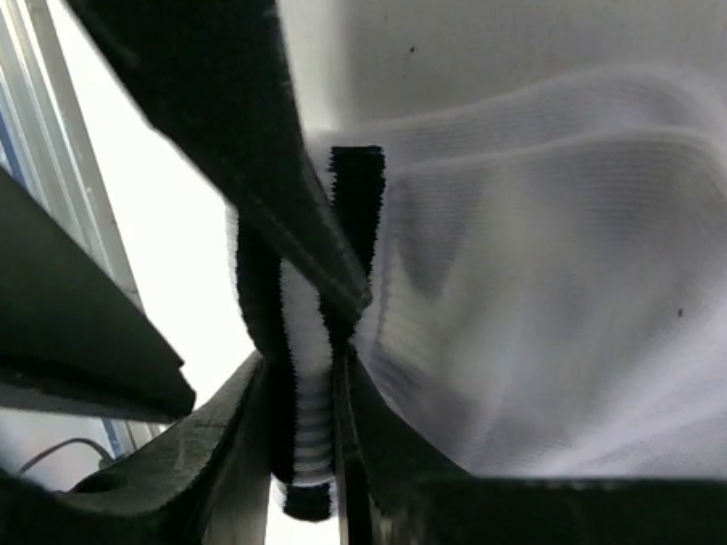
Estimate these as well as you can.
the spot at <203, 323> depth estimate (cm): 21.4
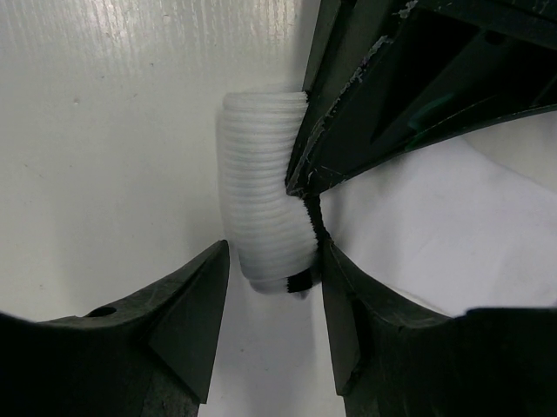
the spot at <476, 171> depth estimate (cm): 16.8
